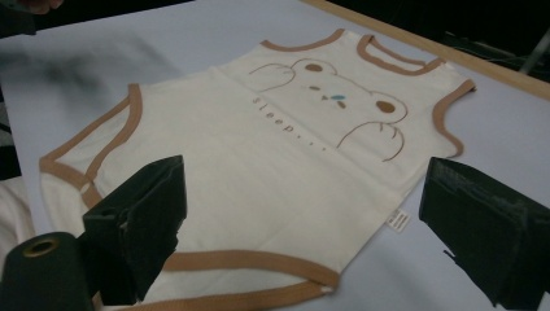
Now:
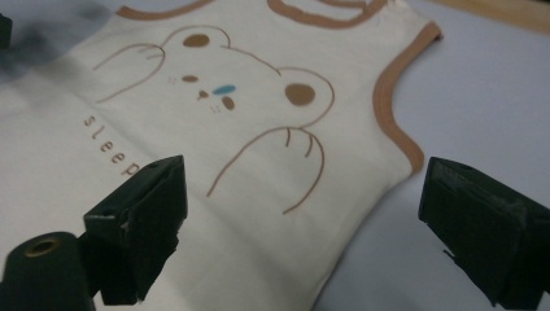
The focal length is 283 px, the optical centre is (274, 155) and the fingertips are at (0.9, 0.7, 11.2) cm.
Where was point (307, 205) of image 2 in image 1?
[396, 159]
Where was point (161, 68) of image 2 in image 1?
[294, 79]
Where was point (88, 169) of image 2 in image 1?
[262, 124]
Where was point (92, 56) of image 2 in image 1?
[247, 66]
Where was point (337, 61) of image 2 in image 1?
[408, 93]
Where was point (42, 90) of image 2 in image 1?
[222, 79]
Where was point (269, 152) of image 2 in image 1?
[370, 132]
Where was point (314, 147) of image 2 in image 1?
[397, 134]
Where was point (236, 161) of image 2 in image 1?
[351, 134]
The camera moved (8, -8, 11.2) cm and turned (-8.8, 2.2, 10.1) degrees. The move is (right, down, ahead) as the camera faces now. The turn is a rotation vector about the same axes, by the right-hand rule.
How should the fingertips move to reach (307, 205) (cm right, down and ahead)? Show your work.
In image 1: (396, 159)
Lens distortion: small
Without the rotation = (396, 159) rotated by (8.8, -2.2, -10.1) degrees = (380, 95)
Shift in y = 95 - 205 = -110 px
Pixels from centre = 95 - 155 = -60 px
Depth = (focal length * move down - pixels from centre * move ahead) / shift = (283 * (-8) - (-60) * 11.2) / (-110) = (-2264 - (-672)) / (-110) = -1592 / (-110) = 14.5 cm
Right of the camera = (x - centre x) * depth / focal length = (307 - 274) * 14.5 / 283 = 1.7 cm
Down from the camera = (y - centre y) * depth / focal length = (205 - 155) * 14.5 / 283 = 2.6 cm
From the fingertips = (right, down, depth) - fingertips = (1.7, 2.6, 14.5) - (0.9, 0.7, 11.2) = (0.8, 1.9, 3.3) cm
Between the fingers? no
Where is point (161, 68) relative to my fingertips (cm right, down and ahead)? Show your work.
In image 1: (294, 79)
Lens distortion: small
Without the rotation = (294, 79) rotated by (8.8, -2.2, -10.1) degrees = (266, 29)
Shift in x = 266 - 161 = 105 px
Pixels from centre = 266 - 274 = -8 px
Depth = (focal length * move right - pixels from centre * move ahead) / shift = (283 * 8 - (-8) * 11.2) / 105 = (2264 - (-89.6)) / 105 = 2353.6 / 105 = 22.4 cm
Right of the camera = (x - centre x) * depth / focal length = (161 - 274) * 22.4 / 283 = -8.9 cm
Down from the camera = (y - centre y) * depth / focal length = (68 - 155) * 22.4 / 283 = -6.9 cm
From the fingertips = (right, down, depth) - fingertips = (-8.9, -6.9, 22.4) - (0.9, 0.7, 11.2) = (-9.8, -7.6, 11.2) cm
Between the fingers? no
